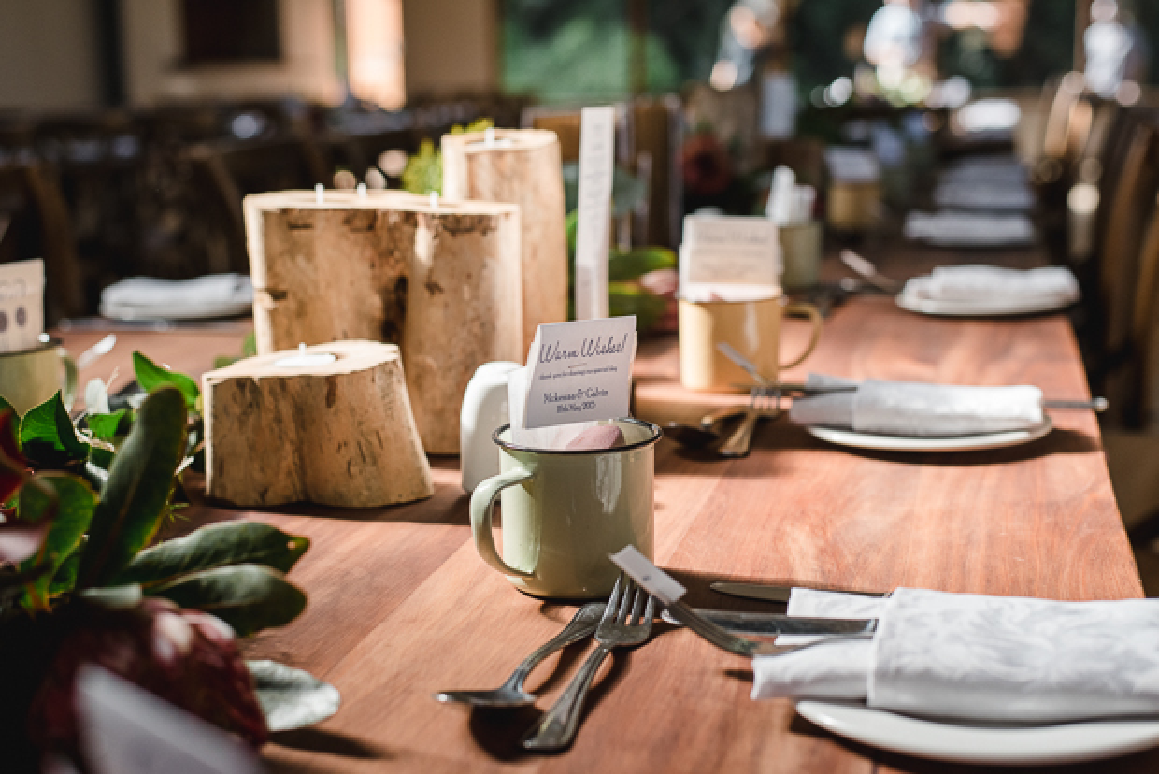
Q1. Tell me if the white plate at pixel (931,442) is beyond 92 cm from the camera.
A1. Yep

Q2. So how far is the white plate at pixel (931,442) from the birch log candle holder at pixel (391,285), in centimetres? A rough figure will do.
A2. Around 44 cm

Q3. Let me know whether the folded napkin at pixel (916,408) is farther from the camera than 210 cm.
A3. Nope

